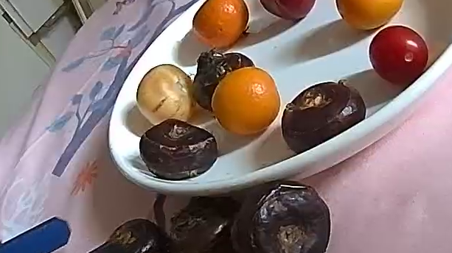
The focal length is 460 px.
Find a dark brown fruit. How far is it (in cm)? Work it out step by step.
Location: (326, 109)
Edge pixels: (282, 131), (359, 93)
Apparent size = √((359 - 282)² + (131 - 93)²) = 86 px
True size ≈ 4.0 cm
Distance = focal length · true size / apparent size = 460 · 4.0 / 86 = 21.4 cm
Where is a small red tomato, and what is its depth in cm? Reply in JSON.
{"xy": [400, 55], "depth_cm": 20.4}
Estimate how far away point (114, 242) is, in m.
0.229
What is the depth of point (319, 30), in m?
0.298
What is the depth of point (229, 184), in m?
0.189
